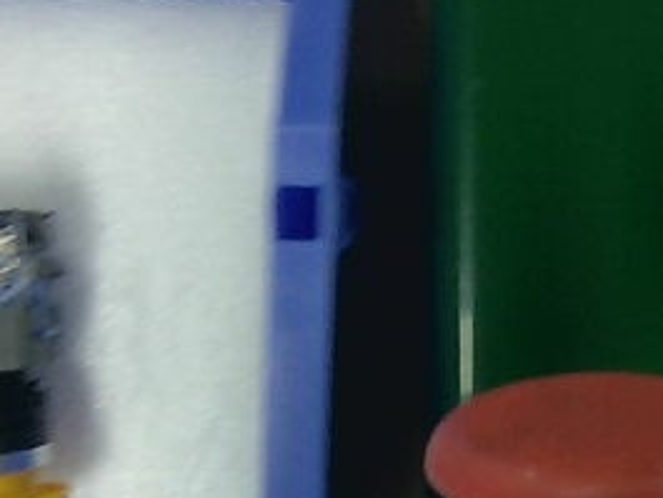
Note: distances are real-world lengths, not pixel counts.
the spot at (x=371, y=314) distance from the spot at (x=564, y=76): 10.9 cm.
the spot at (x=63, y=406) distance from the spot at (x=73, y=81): 8.9 cm.
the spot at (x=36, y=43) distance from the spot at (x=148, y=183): 4.7 cm.
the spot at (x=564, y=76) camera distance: 28.1 cm.
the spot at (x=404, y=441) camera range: 36.0 cm.
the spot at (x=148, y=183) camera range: 33.2 cm.
